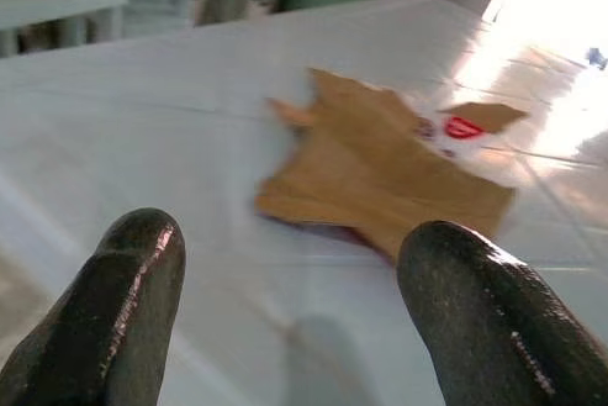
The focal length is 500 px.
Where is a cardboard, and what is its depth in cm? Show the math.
Position in the image: (361, 174)
Endpoints: (301, 142), (503, 212)
Span in the image = sqrt((503 - 301)^2 + (212 - 142)^2) = 214 px
Real span ≈ 10.5 cm
Depth = focal length * real span / span in the image = 500 * 10.5 / 214 = 24.5 cm
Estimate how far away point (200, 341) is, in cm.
16.0
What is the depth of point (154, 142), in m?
0.235
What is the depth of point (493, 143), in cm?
35.7
